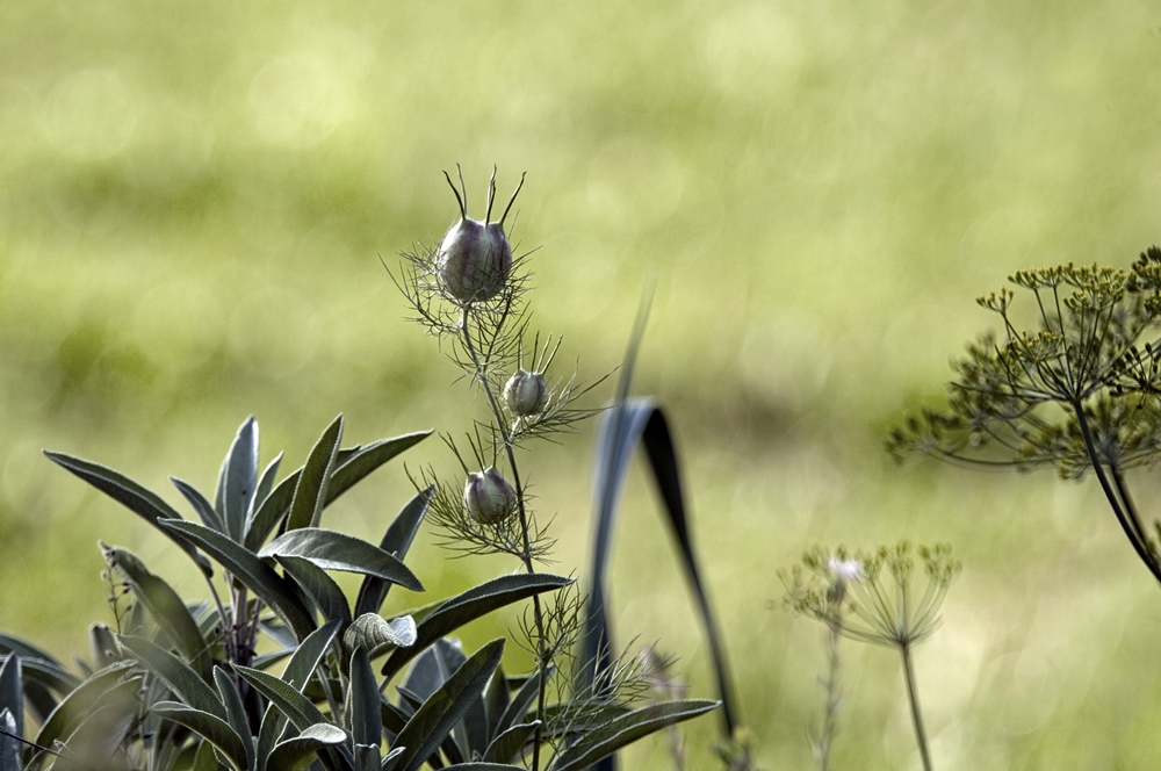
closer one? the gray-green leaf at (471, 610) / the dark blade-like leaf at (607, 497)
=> gray-green leaf
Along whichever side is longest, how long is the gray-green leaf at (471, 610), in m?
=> 0.063
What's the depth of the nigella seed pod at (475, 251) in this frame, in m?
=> 0.501
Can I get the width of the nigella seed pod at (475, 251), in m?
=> 0.021
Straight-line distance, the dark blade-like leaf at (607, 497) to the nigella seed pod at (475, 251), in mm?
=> 175
